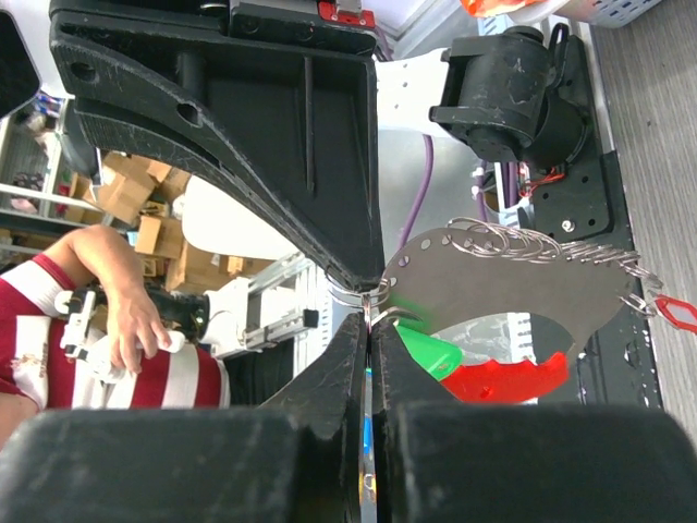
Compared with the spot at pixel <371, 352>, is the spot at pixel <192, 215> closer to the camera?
no
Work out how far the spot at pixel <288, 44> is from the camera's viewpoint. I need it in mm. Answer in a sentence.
The depth is 159 mm.
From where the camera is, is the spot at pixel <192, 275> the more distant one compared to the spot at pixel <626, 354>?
yes
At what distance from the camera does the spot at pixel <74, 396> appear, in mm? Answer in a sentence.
I'd say 865 mm.
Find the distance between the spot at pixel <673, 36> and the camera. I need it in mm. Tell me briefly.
Approximately 358 mm.
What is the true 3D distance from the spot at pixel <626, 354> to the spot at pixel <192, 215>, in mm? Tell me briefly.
roughly 1558 mm
